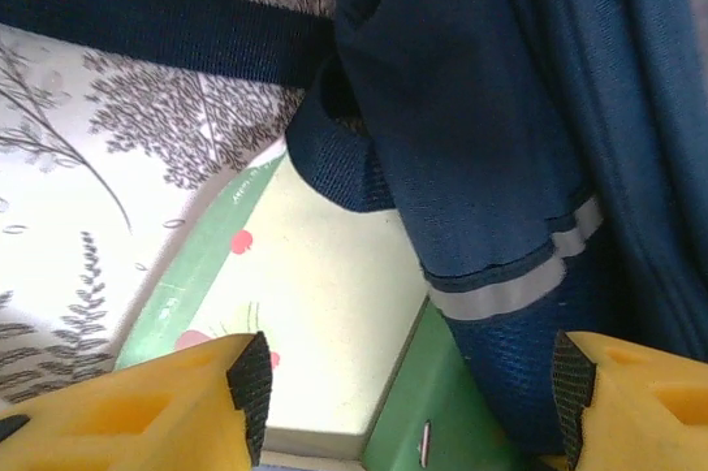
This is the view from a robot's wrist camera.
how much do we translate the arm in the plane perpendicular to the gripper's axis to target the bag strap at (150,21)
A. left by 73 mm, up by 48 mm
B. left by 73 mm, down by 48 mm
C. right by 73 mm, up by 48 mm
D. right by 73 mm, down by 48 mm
A
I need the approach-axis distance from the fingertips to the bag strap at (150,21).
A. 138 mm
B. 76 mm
B
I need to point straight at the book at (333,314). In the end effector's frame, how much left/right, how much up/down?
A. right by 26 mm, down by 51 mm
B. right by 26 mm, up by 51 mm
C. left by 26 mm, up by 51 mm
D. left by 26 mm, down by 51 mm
D
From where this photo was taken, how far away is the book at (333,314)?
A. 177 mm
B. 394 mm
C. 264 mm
A
